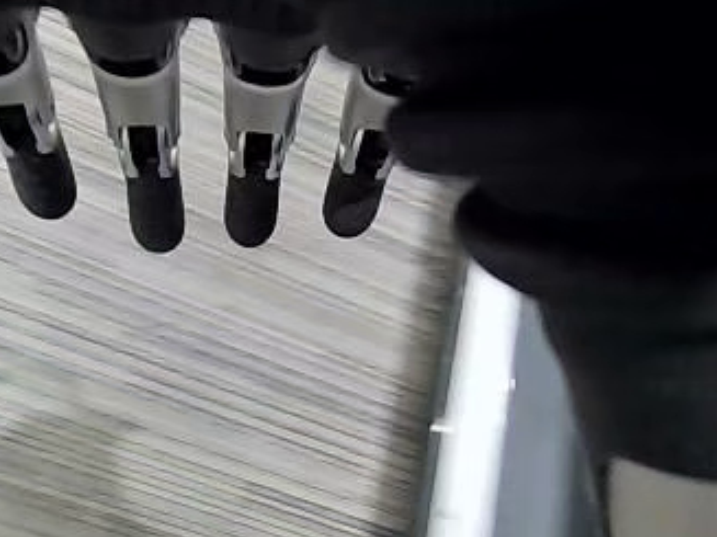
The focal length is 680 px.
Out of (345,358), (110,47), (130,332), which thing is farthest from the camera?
(345,358)

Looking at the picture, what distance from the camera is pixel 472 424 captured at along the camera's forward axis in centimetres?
50.8

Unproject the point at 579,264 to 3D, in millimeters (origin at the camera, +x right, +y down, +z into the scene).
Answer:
(19, 0, 64)

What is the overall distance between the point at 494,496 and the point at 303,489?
0.16m

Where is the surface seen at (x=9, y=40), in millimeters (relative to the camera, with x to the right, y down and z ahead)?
(-54, -35, 104)

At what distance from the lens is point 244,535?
52.6 cm

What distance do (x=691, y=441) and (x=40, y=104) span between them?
12.2 cm

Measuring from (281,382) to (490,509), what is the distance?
0.20m

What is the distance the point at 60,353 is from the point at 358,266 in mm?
289

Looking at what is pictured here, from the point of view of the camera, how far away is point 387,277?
0.68m

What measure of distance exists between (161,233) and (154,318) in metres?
0.40

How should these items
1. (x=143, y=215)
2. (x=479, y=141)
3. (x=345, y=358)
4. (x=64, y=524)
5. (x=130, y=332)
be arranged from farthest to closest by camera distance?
(x=345, y=358) > (x=130, y=332) > (x=64, y=524) > (x=143, y=215) > (x=479, y=141)

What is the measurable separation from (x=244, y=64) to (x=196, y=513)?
0.46 m

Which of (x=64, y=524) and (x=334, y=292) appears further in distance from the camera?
(x=334, y=292)

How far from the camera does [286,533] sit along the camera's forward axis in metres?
0.54

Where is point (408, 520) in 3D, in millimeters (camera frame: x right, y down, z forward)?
(44, 220, 591)

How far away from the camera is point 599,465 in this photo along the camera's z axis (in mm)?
74

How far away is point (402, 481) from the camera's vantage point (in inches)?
23.72

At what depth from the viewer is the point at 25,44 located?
113mm

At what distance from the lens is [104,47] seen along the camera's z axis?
116 millimetres

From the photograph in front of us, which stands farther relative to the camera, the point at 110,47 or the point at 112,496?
the point at 112,496

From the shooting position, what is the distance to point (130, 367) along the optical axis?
1.771 ft

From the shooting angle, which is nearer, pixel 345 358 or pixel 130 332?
pixel 130 332
